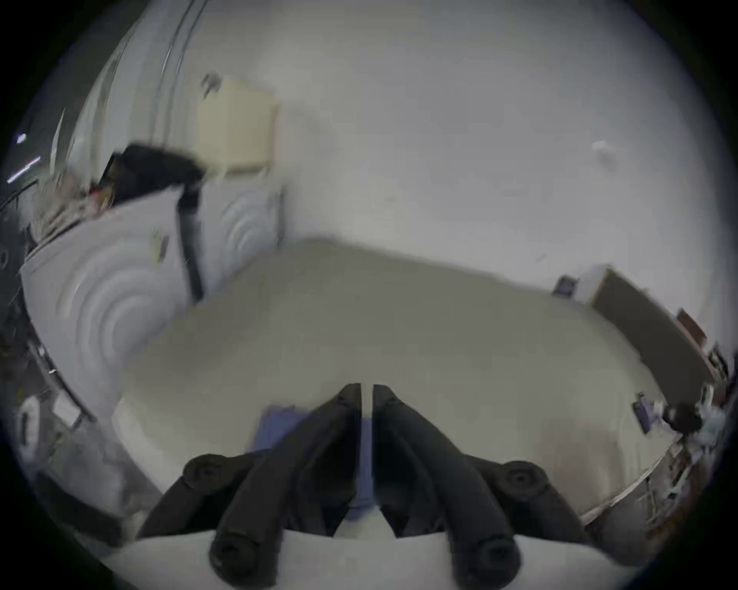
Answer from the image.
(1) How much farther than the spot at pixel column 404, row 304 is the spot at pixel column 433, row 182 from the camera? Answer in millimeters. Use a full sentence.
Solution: With the spot at pixel column 404, row 304 set to zero depth, the spot at pixel column 433, row 182 sits at 252 mm.
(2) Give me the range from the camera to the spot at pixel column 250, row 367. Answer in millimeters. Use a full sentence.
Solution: In this image, the depth of the spot at pixel column 250, row 367 is roughly 427 mm.
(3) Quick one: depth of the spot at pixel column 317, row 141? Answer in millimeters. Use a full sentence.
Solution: The camera sees the spot at pixel column 317, row 141 at a depth of 991 mm.
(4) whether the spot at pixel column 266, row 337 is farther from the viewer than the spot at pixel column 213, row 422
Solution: yes
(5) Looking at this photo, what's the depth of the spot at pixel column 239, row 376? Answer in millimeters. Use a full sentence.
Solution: The camera's distance to the spot at pixel column 239, row 376 comes out to 401 mm.
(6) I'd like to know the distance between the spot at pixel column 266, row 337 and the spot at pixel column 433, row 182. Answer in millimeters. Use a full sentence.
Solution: The 3D distance between the spot at pixel column 266, row 337 and the spot at pixel column 433, row 182 comes to 1035 mm.
